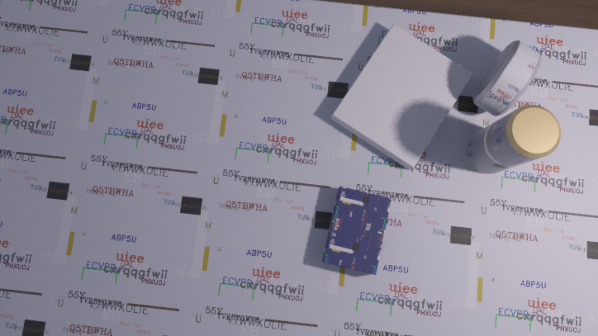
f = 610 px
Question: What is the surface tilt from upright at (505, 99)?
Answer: 39°

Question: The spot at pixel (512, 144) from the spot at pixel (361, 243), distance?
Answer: 7.7 inches

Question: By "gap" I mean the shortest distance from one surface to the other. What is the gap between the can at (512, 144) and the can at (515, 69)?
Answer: 0.3 inches

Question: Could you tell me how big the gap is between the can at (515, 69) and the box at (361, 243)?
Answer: 5.7 inches

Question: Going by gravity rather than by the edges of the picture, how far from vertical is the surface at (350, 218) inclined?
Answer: 90°

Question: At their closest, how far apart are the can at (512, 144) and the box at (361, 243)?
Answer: 4.2 inches

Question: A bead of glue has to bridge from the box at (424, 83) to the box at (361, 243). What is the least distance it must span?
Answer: 1.7 inches

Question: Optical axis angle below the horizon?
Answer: 82°

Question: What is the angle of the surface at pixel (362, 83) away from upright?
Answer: 90°

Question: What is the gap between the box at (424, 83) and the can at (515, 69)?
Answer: 0.6 inches

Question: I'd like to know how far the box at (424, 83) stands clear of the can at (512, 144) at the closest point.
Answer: 1.5 inches

